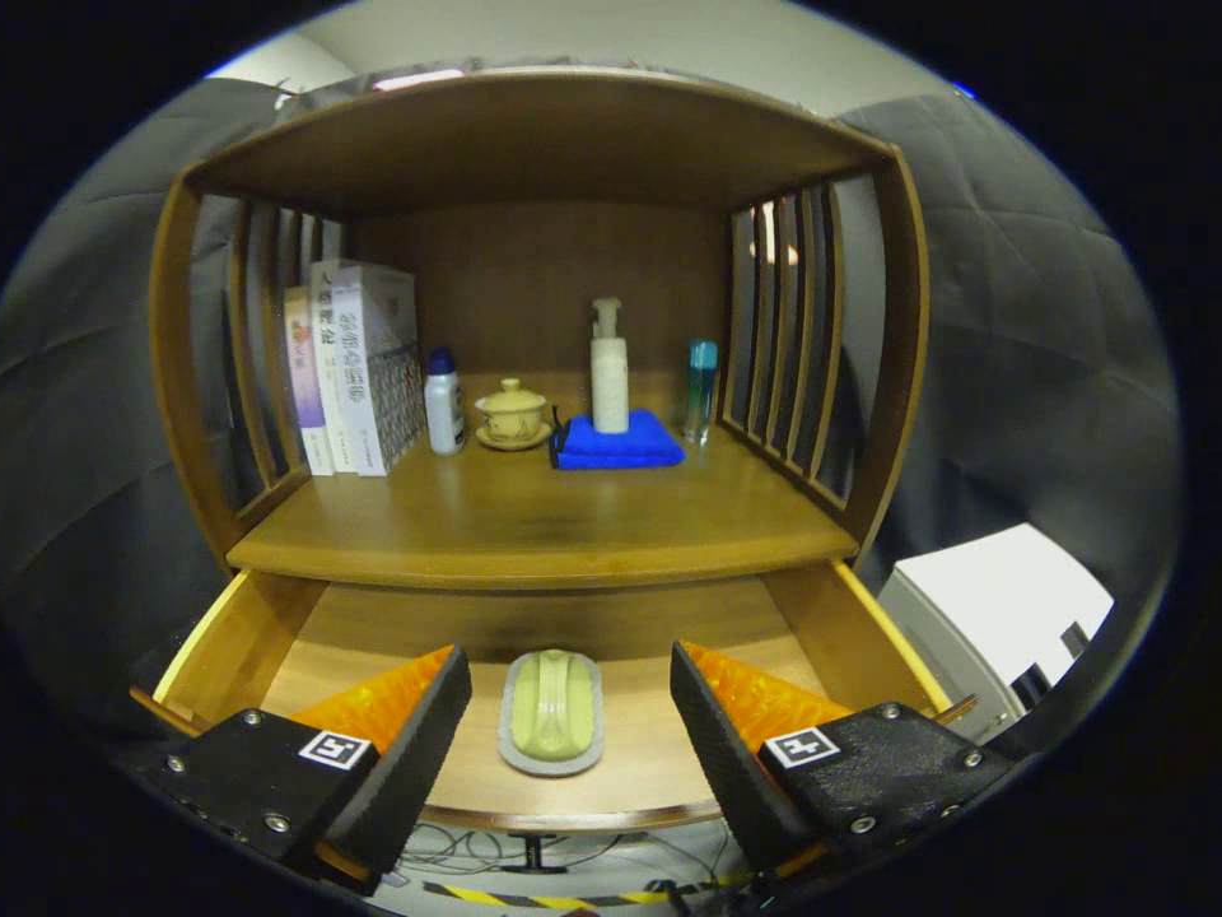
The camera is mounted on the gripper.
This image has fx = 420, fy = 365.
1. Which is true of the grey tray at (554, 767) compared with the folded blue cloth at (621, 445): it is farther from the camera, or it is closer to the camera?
closer
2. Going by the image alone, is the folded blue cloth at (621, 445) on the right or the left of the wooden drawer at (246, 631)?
right
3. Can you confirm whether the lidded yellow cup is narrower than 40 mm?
no
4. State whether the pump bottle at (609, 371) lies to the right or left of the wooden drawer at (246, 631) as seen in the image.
right
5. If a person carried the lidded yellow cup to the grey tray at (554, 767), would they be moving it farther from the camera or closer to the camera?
closer
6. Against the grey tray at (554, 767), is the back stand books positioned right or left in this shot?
left
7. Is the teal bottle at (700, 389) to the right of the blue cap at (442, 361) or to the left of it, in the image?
right
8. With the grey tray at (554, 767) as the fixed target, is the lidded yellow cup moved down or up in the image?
down
